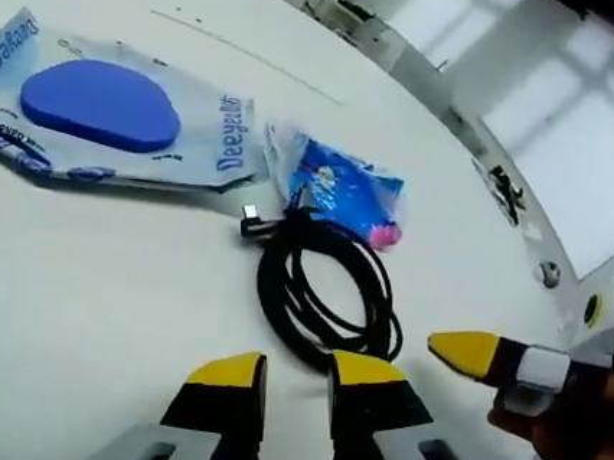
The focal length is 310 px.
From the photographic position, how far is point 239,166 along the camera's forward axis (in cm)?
17.2

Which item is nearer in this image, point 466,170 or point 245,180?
point 245,180

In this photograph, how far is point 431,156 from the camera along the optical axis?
0.632 meters

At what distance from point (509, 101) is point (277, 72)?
2666 mm

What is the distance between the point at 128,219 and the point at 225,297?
6.4cm

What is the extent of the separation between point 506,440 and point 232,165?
16.36 inches

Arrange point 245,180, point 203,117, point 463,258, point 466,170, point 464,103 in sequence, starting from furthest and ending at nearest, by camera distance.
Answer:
point 464,103
point 466,170
point 463,258
point 203,117
point 245,180

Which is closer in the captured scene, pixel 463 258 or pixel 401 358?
pixel 401 358

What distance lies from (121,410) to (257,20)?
559mm

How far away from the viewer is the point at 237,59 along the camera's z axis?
30.5cm

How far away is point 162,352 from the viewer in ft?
0.375

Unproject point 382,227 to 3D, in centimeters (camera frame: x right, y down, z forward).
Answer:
(7.0, -0.3, 27.8)

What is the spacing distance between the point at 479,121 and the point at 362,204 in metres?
2.685

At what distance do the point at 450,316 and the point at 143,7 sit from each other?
0.493 metres

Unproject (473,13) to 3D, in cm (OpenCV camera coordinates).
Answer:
(190.4, -240.9, 242.9)

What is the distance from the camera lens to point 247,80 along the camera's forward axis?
292 mm

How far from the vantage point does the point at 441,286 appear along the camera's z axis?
1.032 ft

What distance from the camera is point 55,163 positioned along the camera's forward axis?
112mm

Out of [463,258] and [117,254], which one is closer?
[117,254]

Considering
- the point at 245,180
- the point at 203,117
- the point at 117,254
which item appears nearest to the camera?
the point at 117,254

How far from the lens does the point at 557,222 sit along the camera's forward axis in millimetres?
1677

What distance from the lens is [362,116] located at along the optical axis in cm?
46.1

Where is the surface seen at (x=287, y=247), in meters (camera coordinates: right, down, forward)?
(-0.012, 0.010, 0.182)
